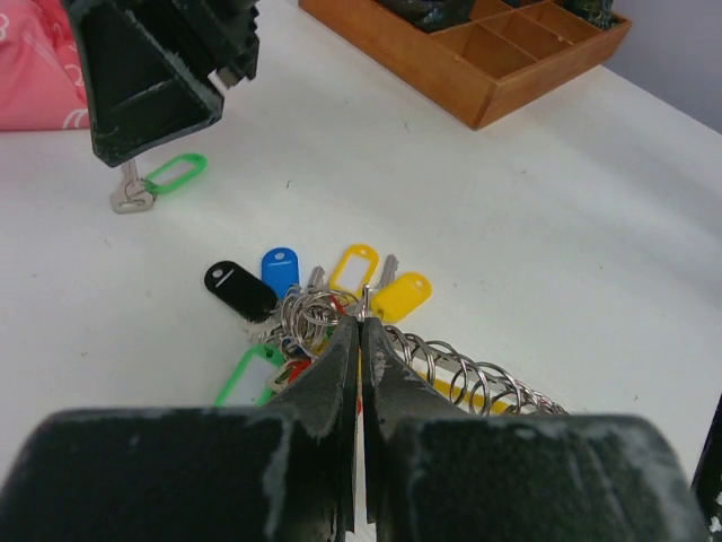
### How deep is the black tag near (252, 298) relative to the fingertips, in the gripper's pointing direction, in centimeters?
6.3

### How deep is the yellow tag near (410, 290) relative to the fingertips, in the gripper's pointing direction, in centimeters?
8.5

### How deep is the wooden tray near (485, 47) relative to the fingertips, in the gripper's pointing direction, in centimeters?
38.8

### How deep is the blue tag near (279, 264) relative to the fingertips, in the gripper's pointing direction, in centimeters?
9.0

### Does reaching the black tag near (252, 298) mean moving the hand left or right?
left

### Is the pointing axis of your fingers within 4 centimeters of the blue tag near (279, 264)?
No

